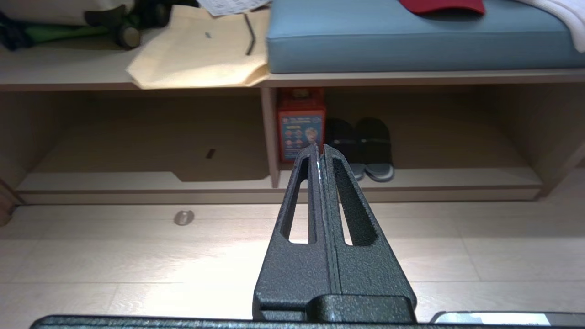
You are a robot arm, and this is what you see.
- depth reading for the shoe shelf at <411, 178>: 897 millimetres
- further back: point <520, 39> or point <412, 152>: Point <412, 152>
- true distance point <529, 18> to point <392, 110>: 536 millimetres
